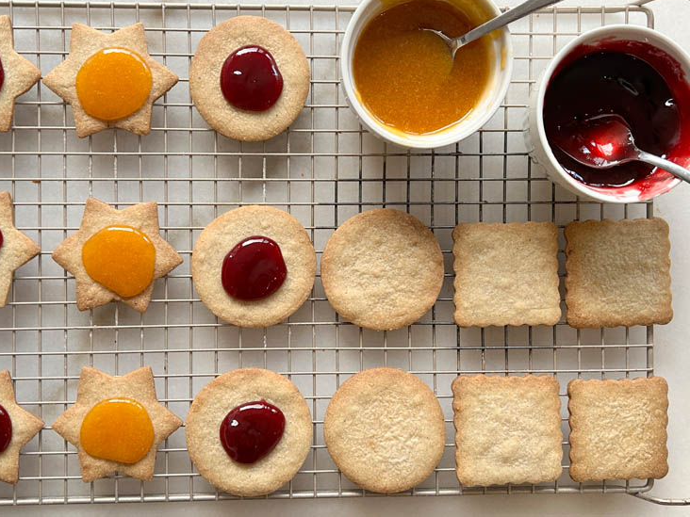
depth of the metal wire grid: 53.9 centimeters
distance camera to the square cookie @ (507, 429): 52.1 centimeters
spatial distance the metal wire grid @ (193, 201) to the square cookie @ (507, 429): 21.1 centimeters
distance from camera to pixel (290, 262): 52.1 centimeters
estimated depth of pixel (102, 347): 53.8 centimeters
